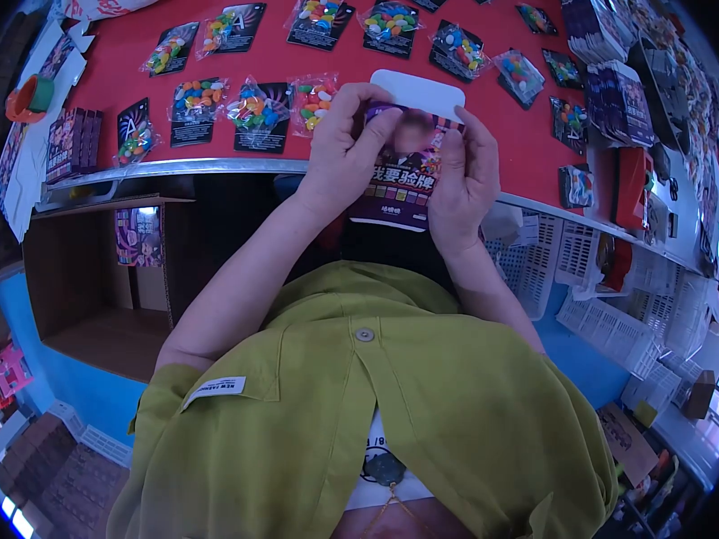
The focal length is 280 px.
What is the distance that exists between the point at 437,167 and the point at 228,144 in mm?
227

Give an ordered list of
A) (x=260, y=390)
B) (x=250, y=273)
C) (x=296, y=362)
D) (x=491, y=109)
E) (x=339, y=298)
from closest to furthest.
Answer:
(x=260, y=390) → (x=296, y=362) → (x=250, y=273) → (x=339, y=298) → (x=491, y=109)

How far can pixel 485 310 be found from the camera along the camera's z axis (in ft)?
0.932

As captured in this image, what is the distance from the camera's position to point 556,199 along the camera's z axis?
31.9 centimetres

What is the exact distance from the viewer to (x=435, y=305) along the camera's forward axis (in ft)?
1.036

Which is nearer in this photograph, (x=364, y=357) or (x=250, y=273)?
(x=364, y=357)

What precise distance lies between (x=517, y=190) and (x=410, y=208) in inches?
6.80

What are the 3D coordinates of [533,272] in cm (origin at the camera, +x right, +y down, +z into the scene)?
(72.7, 1.1, 99.1)

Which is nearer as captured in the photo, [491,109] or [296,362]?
[296,362]

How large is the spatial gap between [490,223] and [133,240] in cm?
119.4

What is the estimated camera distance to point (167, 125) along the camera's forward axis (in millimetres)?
246

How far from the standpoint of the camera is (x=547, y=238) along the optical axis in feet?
3.018

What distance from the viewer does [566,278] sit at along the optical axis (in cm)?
81.9

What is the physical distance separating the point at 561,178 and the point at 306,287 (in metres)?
0.389

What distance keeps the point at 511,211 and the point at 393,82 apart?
0.944m

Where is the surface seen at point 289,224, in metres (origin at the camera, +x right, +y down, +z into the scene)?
(-0.060, -0.038, 0.229)

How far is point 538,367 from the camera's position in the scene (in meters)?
0.175

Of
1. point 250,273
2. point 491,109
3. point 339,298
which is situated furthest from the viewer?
point 491,109

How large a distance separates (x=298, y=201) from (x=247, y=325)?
119 mm

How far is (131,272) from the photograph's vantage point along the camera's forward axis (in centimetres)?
69.1

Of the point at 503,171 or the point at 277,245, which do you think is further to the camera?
the point at 503,171

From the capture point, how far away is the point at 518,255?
3.426 feet

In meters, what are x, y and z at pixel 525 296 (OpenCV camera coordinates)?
(0.714, 0.116, 1.032)
